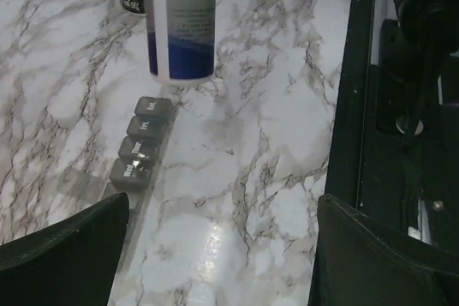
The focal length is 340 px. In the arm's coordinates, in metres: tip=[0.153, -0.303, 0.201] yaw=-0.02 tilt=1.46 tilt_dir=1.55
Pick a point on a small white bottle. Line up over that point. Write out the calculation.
Small white bottle: at (179, 9)
Where the gripper would land: (238, 294)
Error right in the image ≈ -0.033 m
Error up in the image ≈ 0.149 m
Image right, in the arm's axes = (cos(yaw), sin(yaw)) = (cos(-0.02), sin(-0.02)) = (1.000, -0.020)
Image up, in the arm's axes = (-sin(yaw), cos(yaw)) = (0.020, 1.000)
Move = error right × image right + error up × image up = -0.033 × (1.000, -0.020) + 0.149 × (0.020, 1.000) = (-0.030, 0.150) m
Target = tip + move = (0.153, -0.303) + (-0.030, 0.150) = (0.123, -0.153) m
Length of the move = √((-0.030)² + 0.150²) = 0.153 m
Lined up to begin with (within 0.02 m)? 0.153 ≥ 0.02, so no
